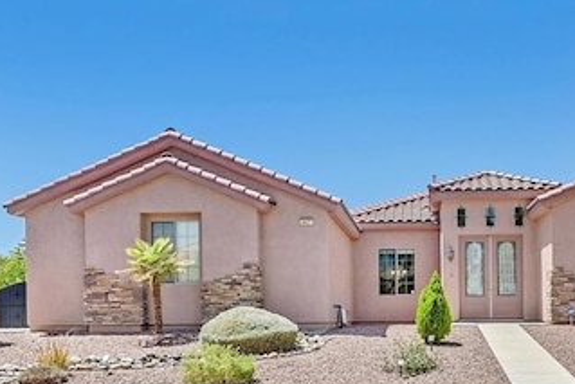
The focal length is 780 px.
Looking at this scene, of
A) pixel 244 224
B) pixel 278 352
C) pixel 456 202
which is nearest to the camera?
pixel 278 352

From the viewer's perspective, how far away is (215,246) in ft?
65.0

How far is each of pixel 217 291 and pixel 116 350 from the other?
11.3ft

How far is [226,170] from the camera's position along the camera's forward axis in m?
21.3

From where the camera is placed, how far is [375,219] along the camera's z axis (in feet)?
82.3

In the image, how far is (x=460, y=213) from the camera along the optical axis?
76.7ft

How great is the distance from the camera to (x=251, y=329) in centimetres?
1570

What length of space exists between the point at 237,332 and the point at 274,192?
569 centimetres

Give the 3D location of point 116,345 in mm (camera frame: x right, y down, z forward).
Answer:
(-3648, 3306, 17596)

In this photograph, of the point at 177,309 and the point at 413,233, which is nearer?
the point at 177,309

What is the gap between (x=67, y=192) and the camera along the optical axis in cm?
2146

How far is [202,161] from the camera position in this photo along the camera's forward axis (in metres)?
21.5

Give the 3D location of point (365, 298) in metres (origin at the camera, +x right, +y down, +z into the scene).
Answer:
(2.45, 3.36, 24.57)

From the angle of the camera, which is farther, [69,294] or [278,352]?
[69,294]

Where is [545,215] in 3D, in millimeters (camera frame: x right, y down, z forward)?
(7286, 671, 21394)

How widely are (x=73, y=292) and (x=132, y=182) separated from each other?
3.35 metres

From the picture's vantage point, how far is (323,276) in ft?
64.8

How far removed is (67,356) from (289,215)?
6859mm

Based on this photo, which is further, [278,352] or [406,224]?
[406,224]

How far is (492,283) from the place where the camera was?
23.4 m

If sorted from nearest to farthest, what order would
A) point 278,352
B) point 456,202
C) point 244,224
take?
point 278,352
point 244,224
point 456,202

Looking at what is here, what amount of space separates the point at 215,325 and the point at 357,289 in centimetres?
945

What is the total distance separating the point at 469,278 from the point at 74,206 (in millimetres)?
11532
